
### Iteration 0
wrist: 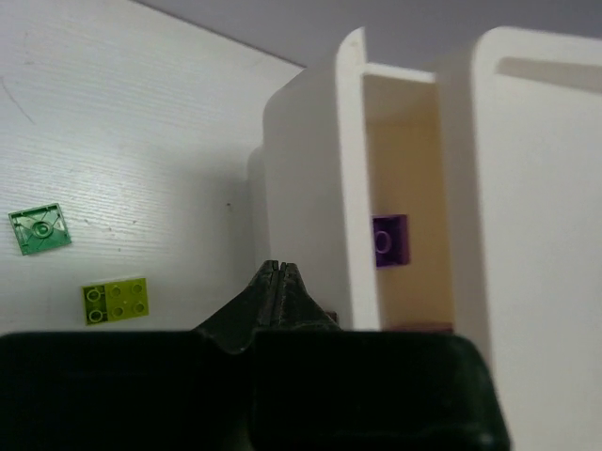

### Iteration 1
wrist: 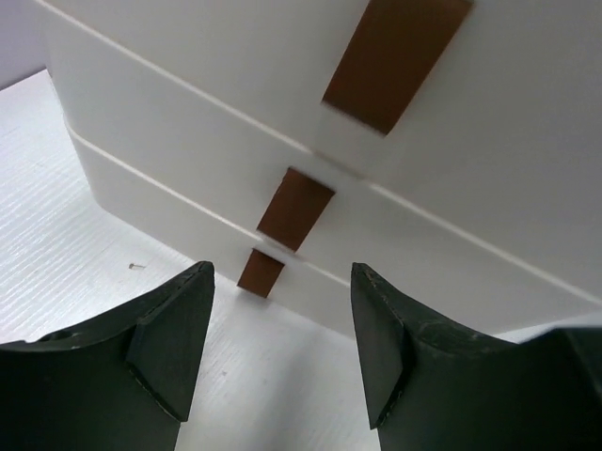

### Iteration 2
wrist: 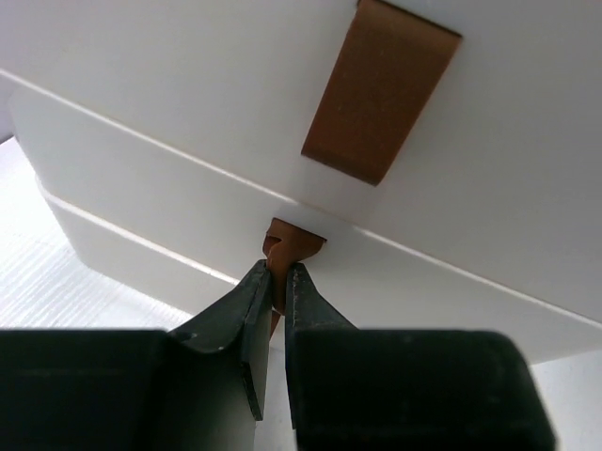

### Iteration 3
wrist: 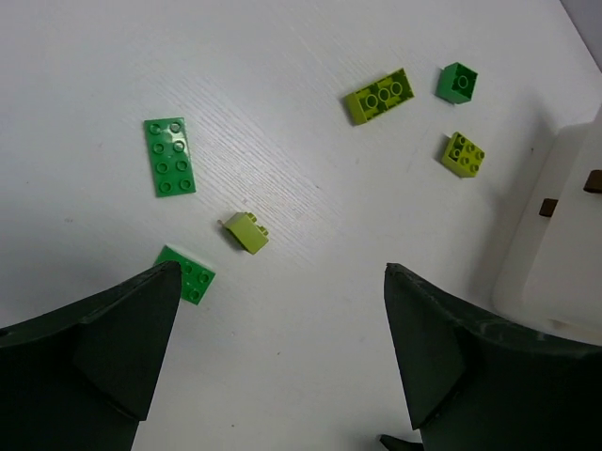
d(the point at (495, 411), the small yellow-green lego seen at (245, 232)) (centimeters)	25.9
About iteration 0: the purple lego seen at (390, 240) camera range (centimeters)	21.9
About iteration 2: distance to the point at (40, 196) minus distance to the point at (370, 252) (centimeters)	12.5
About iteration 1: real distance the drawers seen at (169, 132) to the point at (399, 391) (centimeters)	12.8
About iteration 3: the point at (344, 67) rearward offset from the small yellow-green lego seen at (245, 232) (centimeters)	5.4
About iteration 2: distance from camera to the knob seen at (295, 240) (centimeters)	13.1
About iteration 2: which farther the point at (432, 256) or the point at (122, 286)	point at (122, 286)
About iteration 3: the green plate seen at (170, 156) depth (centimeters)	30.7
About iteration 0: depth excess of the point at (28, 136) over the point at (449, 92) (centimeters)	10.8
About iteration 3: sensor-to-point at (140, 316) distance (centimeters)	11.3
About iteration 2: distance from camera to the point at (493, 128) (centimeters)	8.9
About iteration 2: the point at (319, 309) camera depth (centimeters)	9.3
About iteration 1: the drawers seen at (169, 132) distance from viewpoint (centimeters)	15.2
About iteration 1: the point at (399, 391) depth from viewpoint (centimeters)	7.9
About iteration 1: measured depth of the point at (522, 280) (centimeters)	14.1
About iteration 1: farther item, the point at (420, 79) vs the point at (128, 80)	point at (128, 80)
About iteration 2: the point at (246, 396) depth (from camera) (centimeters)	7.5
